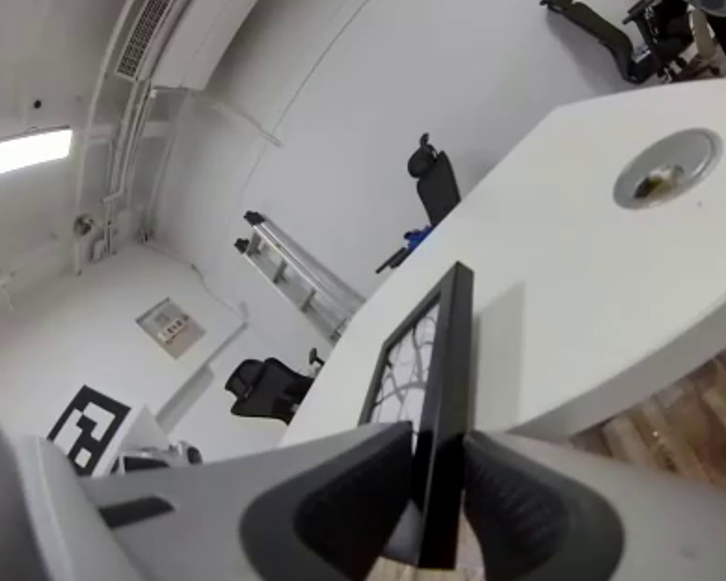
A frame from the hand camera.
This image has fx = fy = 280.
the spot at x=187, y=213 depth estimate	9ft
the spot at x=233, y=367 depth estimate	9ft
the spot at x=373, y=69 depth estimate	6ft
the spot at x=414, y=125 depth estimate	6ft
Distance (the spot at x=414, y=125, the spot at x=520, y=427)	7ft
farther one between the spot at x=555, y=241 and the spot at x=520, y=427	The spot at x=555, y=241
